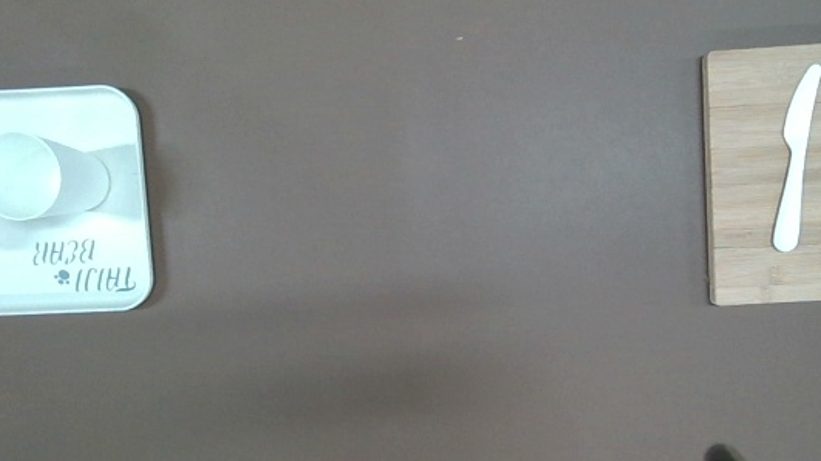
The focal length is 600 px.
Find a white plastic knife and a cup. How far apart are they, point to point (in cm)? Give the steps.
White plastic knife: pixel (800, 110), depth ≈ 54.8 cm
Cup: pixel (39, 176), depth ≈ 52.4 cm
Difference across the image ≈ 68.9 cm
Depth difference = 54.8 − 52.4 = 2.4 cm
Distance = √(difference across the image² + depth difference²) = √(68.9² + 2.4²) = 68.9 cm
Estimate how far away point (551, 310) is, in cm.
58.6
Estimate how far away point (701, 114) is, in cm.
56.6
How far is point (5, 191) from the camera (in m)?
0.519
